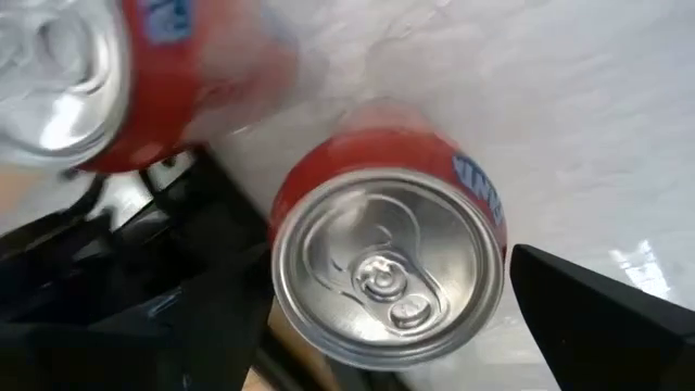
- The red soda can @ (389, 227) closer than 0.058 meters to the fingertips?
- yes
